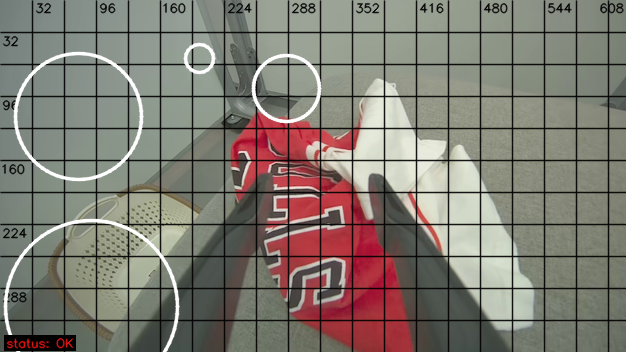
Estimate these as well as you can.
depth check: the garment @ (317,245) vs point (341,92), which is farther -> Point (341,92)
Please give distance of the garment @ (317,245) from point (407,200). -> 8.2 cm
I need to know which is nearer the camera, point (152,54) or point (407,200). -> Point (407,200)
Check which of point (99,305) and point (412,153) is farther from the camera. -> Point (99,305)
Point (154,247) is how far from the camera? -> 57.1 cm
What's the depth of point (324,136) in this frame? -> 19.0 cm
